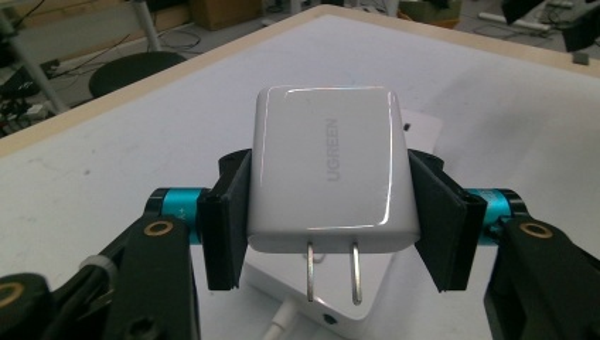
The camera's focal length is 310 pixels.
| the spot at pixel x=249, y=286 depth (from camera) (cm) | 20.9 |
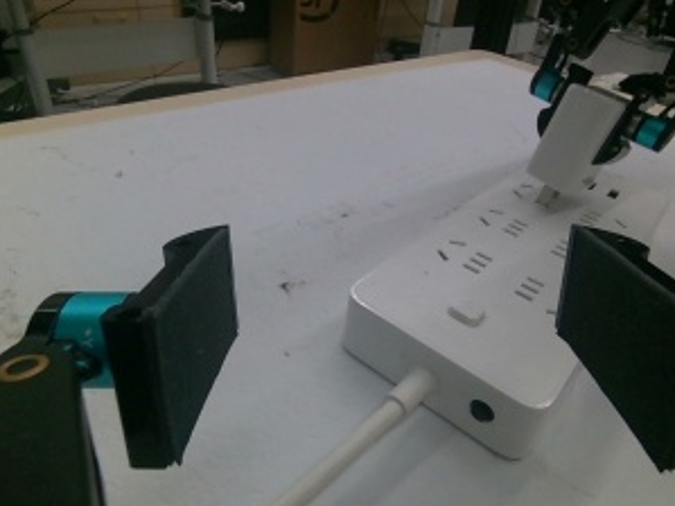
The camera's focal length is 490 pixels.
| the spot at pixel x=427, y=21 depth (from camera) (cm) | 229.9 |
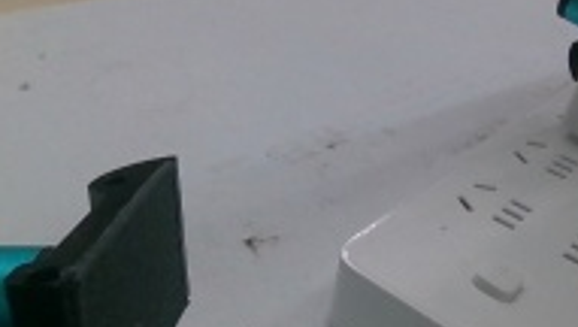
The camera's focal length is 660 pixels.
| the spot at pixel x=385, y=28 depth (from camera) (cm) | 41.7 |
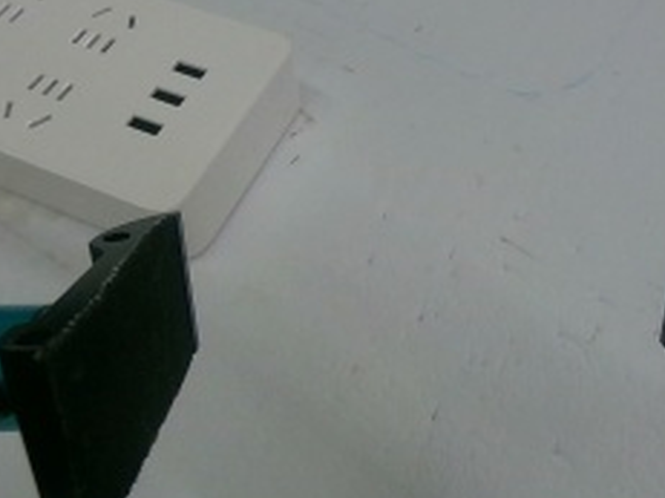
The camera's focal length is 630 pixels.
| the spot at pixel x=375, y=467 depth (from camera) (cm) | 18.0 |
